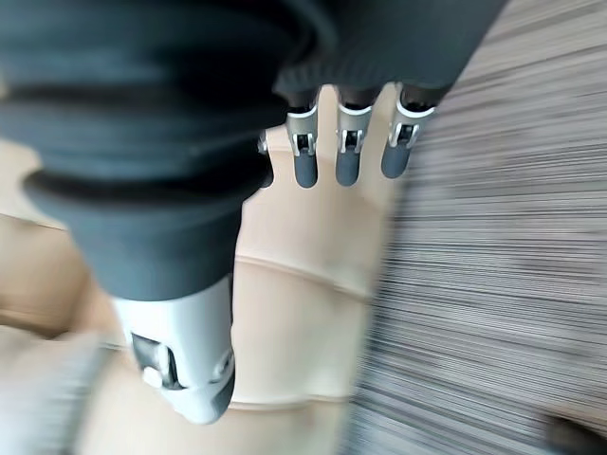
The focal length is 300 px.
<question>What's the camera depth reading for the surface at (448, 373) in inches?</question>
<answer>About 22.7 in.</answer>
<question>What's the camera depth reading for the surface at (301, 337) in inches?</question>
<answer>About 16.7 in.</answer>
<question>What's the camera depth reading for the surface at (511, 428) in inches?</question>
<answer>About 19.6 in.</answer>
<question>What's the camera depth reading for the surface at (509, 287) in inches?</question>
<answer>About 22.2 in.</answer>
<question>What's the camera depth reading for the surface at (563, 357) in inches?</question>
<answer>About 19.2 in.</answer>
<question>What's the camera depth reading for the surface at (317, 295) in inches?</question>
<answer>About 17.8 in.</answer>
<question>Checking: how far is the surface at (511, 428) from the surface at (563, 357) in inches?</question>
<answer>About 5.7 in.</answer>
